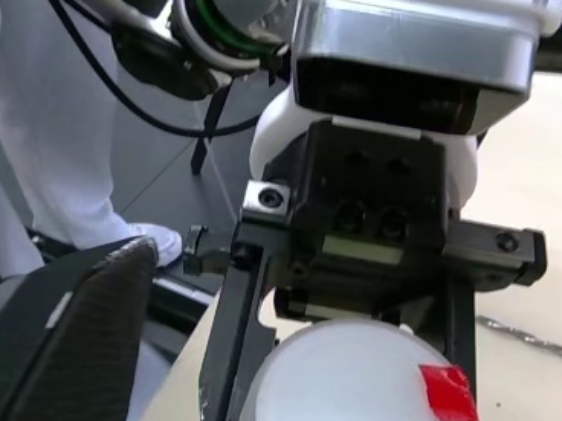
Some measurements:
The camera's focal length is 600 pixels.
the surface at [87, 267] ↔ the surface at [371, 376] distance - 5.0 cm
spatial distance the surface at [449, 81] to the surface at [348, 340] - 4.7 cm
the surface at [310, 81] ↔ the surface at [326, 203] distance - 3.3 cm
depth to the surface at [348, 340] - 10.6 cm
the surface at [326, 203] distance from lens - 13.0 cm
the surface at [216, 362]/the surface at [371, 376] closer to camera - the surface at [371, 376]
camera depth of the surface at [87, 267] - 8.2 cm
the surface at [449, 81] depth (from camera) - 9.2 cm
